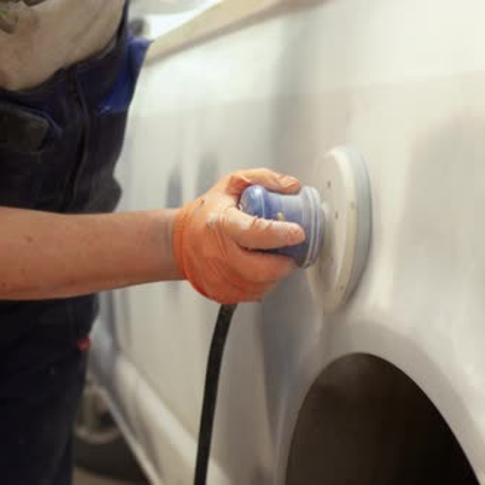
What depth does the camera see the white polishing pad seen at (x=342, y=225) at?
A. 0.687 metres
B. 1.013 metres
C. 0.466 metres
B
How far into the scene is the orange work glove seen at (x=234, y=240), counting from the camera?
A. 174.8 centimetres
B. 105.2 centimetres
B
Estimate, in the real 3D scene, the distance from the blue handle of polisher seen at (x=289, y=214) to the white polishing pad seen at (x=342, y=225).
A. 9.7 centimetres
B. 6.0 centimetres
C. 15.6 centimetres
B
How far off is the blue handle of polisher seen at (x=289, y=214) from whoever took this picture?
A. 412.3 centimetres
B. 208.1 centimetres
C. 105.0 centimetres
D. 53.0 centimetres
C
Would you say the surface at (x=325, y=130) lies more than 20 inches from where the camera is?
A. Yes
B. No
A
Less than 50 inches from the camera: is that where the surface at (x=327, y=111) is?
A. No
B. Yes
B
